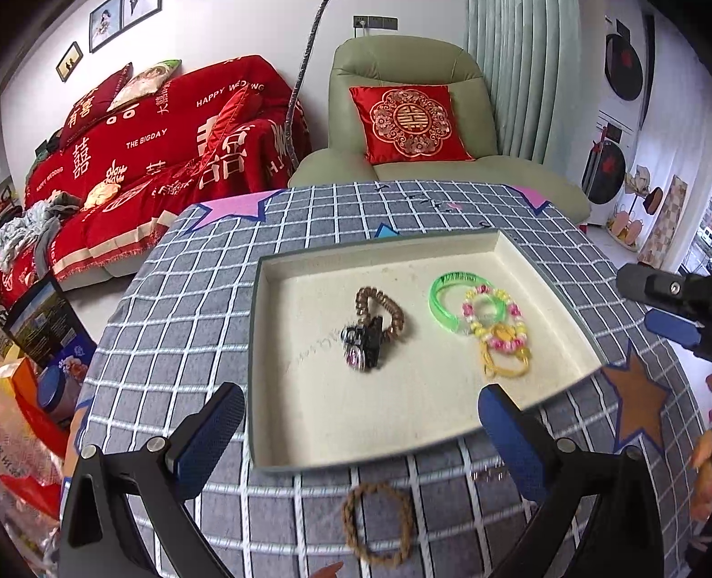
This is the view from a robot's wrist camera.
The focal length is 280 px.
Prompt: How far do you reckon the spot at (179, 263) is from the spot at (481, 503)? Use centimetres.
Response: 43.0 cm

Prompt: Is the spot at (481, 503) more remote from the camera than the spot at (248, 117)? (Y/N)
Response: N

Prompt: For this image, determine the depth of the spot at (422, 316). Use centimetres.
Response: 25.4 cm

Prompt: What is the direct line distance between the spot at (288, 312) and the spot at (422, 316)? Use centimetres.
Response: 12.7 cm

